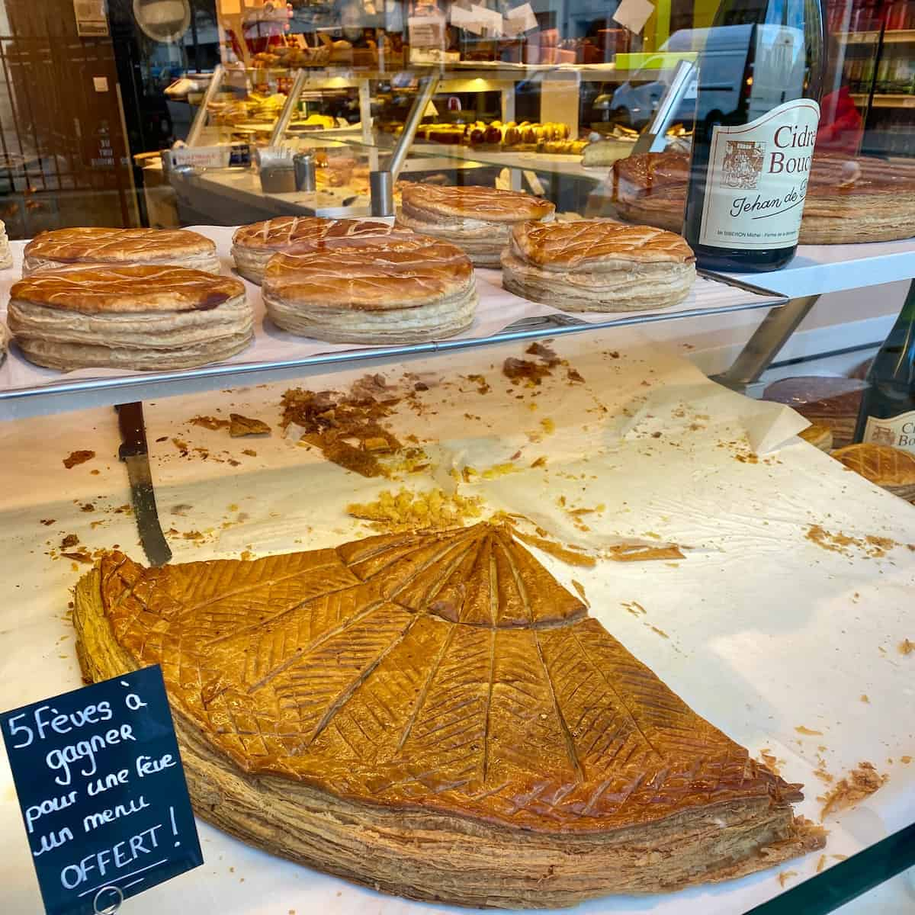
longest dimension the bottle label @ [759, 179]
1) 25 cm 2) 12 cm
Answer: 2
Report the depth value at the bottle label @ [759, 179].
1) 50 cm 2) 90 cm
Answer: 2
